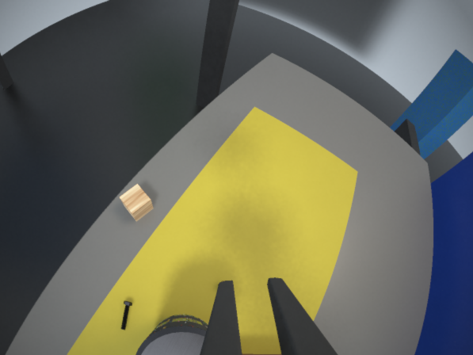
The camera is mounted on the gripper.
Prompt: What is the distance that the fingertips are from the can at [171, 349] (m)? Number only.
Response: 0.083

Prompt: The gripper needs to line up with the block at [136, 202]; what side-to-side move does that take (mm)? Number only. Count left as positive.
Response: 111

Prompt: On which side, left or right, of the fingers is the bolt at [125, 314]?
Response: left

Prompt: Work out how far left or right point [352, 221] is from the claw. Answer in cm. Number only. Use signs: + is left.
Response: -21.6

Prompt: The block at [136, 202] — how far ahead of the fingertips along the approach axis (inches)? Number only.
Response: 6.1

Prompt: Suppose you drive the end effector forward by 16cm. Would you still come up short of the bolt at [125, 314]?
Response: no

